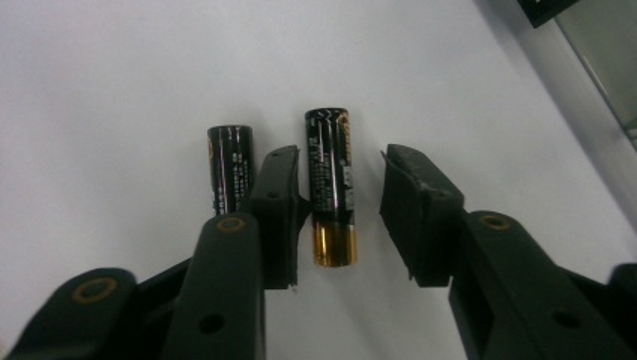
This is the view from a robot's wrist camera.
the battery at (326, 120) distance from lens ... 0.099 meters.
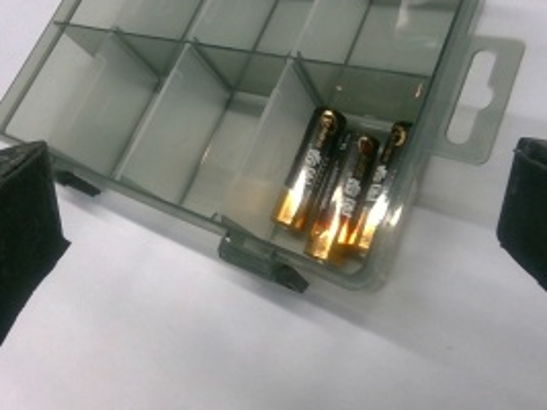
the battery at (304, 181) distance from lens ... 0.170 meters.
